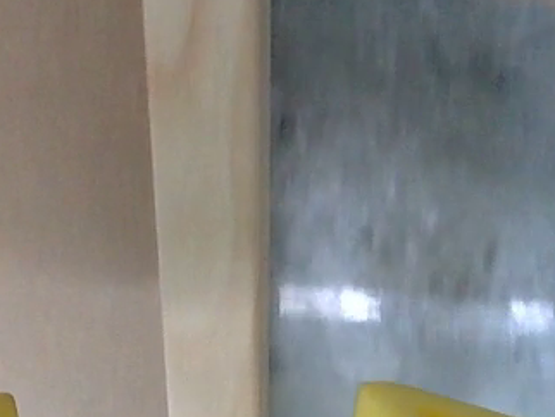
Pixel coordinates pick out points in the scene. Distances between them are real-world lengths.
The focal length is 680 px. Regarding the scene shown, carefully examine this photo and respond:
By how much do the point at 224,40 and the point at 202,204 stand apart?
23 millimetres

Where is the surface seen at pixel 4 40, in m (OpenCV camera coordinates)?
(-0.044, -0.027, 0.103)

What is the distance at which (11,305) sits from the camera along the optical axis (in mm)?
123

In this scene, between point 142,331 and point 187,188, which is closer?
point 187,188

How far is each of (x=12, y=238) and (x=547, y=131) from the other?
0.09 meters

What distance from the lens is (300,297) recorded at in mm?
118

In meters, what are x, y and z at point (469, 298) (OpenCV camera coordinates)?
(0.030, 0.014, 0.115)

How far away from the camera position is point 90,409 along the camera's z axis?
13.2 cm

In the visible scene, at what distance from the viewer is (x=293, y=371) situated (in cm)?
12.5

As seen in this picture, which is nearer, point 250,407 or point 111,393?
point 250,407

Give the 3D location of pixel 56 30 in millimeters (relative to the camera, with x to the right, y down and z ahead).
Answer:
(-35, -28, 102)

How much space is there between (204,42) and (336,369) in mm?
65

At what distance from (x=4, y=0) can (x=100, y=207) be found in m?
0.04

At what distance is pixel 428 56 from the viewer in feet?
0.33

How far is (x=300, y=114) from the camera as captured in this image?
4.13 inches

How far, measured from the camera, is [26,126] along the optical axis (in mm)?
109

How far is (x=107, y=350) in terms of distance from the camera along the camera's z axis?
4.92 inches

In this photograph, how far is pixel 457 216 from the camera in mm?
109

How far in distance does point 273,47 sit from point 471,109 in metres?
0.03

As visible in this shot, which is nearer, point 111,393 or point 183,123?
point 183,123

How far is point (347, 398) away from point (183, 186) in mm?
56
